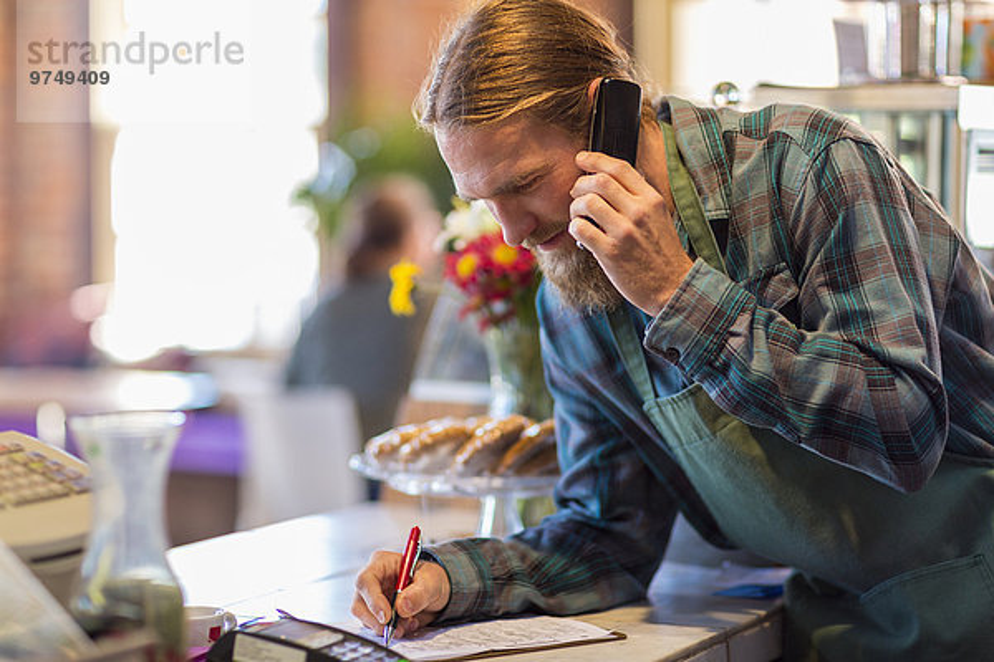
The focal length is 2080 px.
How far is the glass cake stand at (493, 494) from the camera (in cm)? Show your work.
Edges: (350, 468), (554, 492)
True size ≈ 21.8 cm
Size in pixels = √((554 − 350)² + (492 − 468)²) = 205 px
Distance = focal length × true size ÷ size in pixels = 2080 × 21.8 ÷ 205 = 221.2 cm
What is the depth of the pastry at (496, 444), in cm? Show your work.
Edges: (514, 414), (465, 473)
True size ≈ 8.1 cm
Size in pixels = √((514 − 465)² + (473 − 414)²) = 77 px
Distance = focal length × true size ÷ size in pixels = 2080 × 8.1 ÷ 77 = 218.8 cm
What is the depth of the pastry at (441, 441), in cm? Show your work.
Edges: (402, 463), (472, 420)
True size ≈ 8.9 cm
Size in pixels = √((472 − 402)² + (463 − 420)²) = 82 px
Distance = focal length × true size ÷ size in pixels = 2080 × 8.9 ÷ 82 = 225.8 cm
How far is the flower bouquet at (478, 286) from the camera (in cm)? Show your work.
Edges: (401, 261), (551, 416)
True size ≈ 24.6 cm
Size in pixels = √((551 − 401)² + (416 − 261)²) = 216 px
Distance = focal length × true size ÷ size in pixels = 2080 × 24.6 ÷ 216 = 236.9 cm
